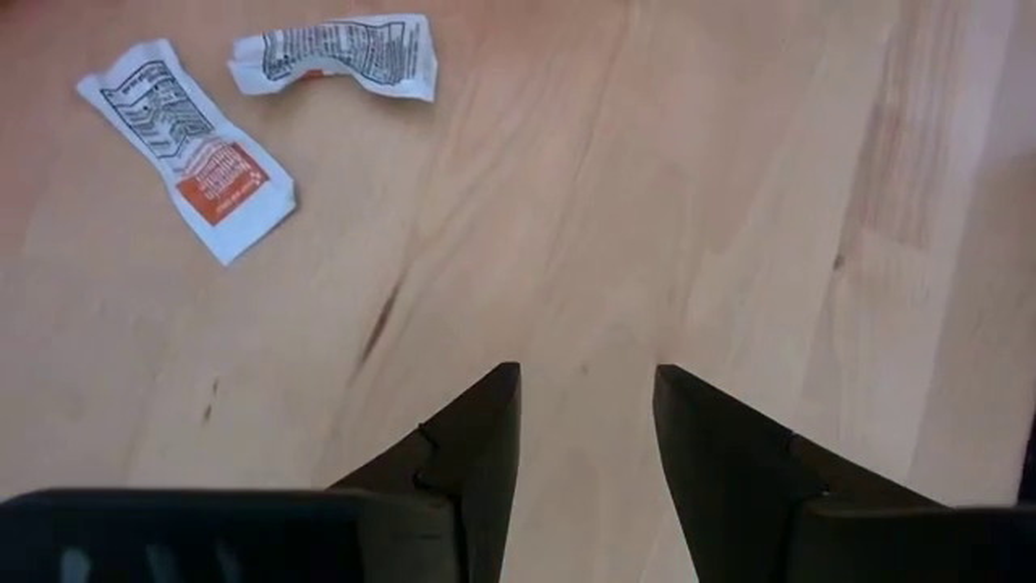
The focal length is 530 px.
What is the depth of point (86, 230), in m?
0.141
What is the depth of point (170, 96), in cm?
14.5
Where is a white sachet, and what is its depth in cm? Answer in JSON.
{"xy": [229, 183], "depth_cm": 14.5}
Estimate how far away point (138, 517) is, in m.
0.036
